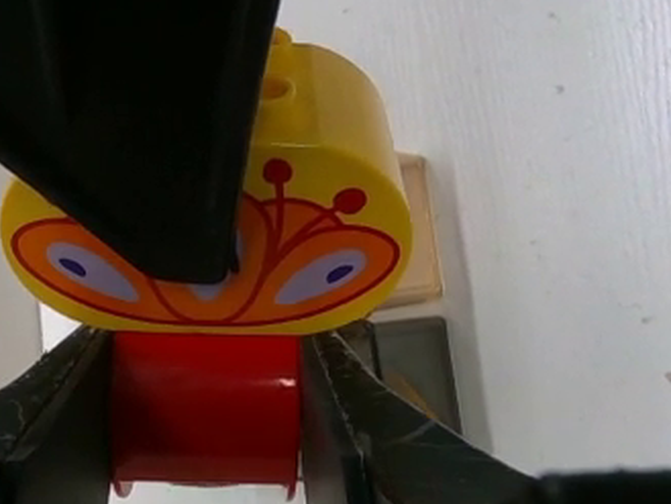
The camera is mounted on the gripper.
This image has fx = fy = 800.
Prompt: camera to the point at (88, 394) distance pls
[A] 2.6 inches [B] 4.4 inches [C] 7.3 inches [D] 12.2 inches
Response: B

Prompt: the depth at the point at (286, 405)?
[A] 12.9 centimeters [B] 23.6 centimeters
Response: A

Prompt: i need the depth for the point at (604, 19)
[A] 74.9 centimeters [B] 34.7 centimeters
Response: B

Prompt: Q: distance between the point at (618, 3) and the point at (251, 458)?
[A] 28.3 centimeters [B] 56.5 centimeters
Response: A

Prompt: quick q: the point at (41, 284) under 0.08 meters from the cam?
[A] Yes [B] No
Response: B

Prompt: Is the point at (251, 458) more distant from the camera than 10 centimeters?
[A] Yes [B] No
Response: A

